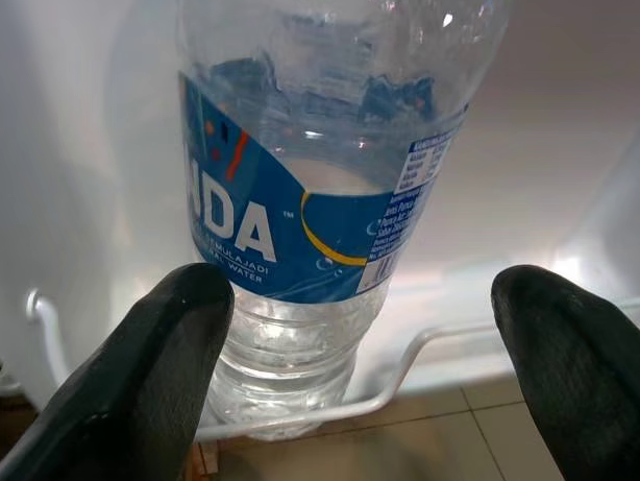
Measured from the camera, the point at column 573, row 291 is 3.2in away.
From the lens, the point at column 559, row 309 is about 3.0in away.
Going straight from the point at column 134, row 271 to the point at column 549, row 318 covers 7.4in.
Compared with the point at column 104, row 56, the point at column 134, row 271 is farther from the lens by 2.6in.
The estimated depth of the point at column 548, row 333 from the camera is 3.1in.
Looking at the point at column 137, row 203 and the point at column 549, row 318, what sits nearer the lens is the point at column 549, row 318.
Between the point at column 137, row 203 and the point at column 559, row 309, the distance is 6.7in.
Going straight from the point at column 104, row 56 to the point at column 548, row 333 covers 6.1in.
